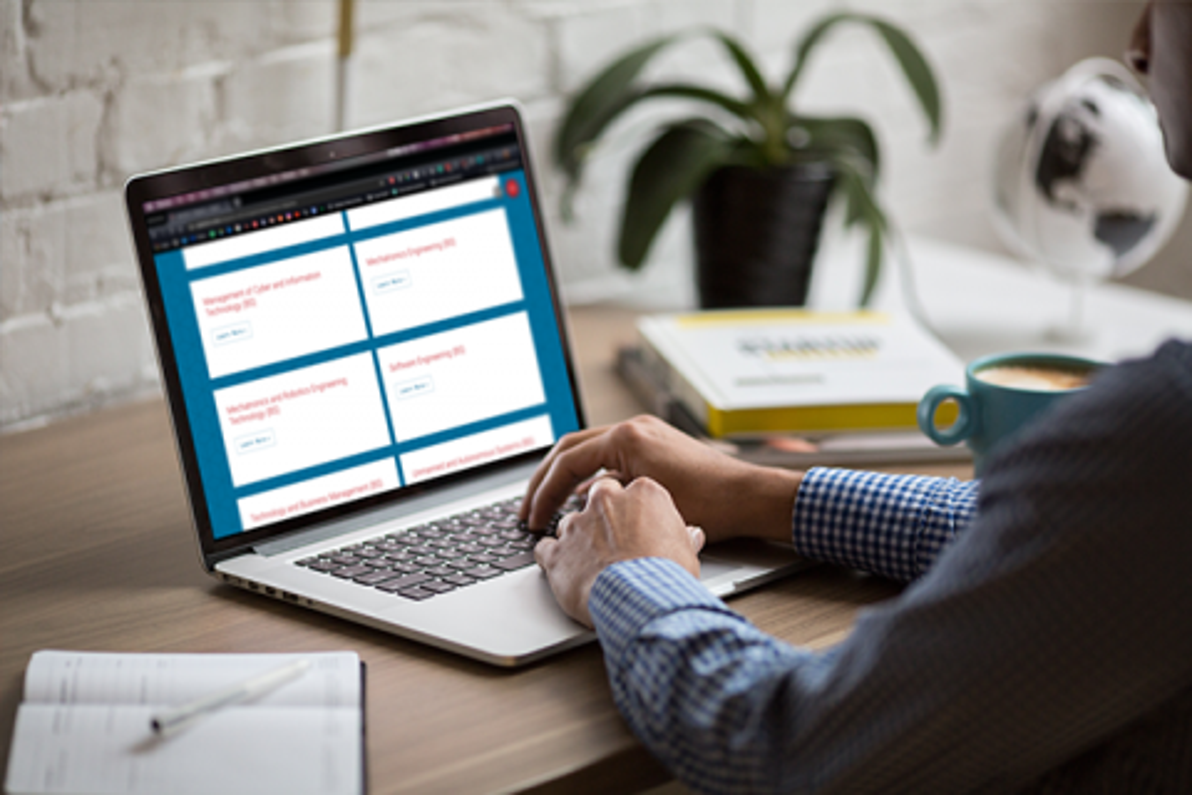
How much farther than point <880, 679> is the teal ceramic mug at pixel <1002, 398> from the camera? 0.29 metres
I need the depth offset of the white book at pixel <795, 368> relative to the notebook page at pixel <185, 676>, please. 0.37 metres
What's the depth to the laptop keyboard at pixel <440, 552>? 1.18 metres
